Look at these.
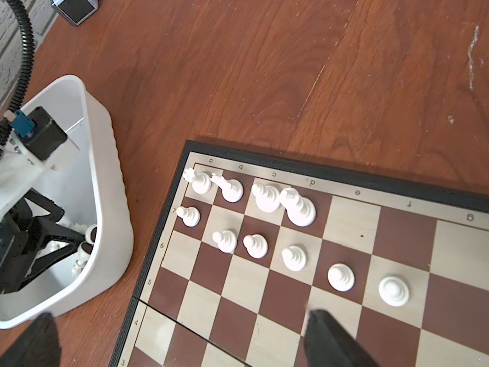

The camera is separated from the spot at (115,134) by 40.2 centimeters.
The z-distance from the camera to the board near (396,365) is 23.3 centimeters.
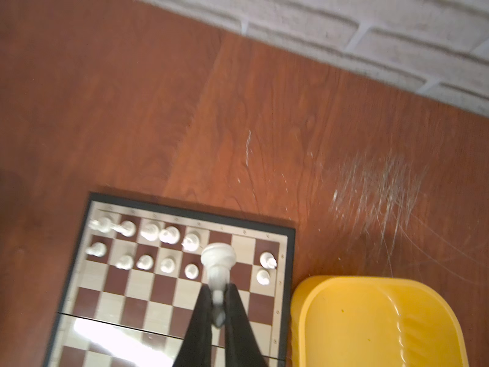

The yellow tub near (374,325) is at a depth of 29.4 centimeters.
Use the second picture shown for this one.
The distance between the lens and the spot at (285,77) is 35.7 centimeters.
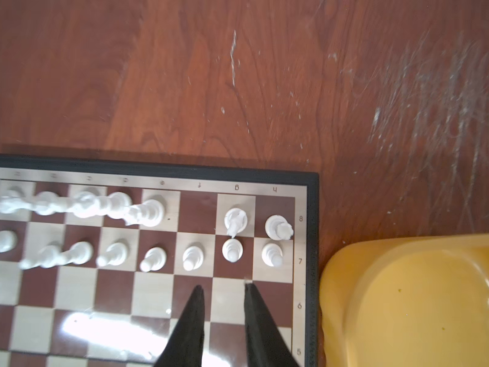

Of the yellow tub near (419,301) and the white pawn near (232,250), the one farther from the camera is the yellow tub.
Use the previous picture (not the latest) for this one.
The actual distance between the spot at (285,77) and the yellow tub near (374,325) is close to 35.8 centimeters.
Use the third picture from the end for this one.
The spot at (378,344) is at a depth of 23.9 centimeters.
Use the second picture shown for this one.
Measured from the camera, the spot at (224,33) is 36.1 centimeters away.
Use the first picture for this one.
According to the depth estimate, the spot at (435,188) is 25.4 centimeters from the camera.
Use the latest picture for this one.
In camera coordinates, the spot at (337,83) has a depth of 20.5 centimeters.
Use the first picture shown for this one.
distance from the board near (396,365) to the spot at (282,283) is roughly 7.6 centimeters
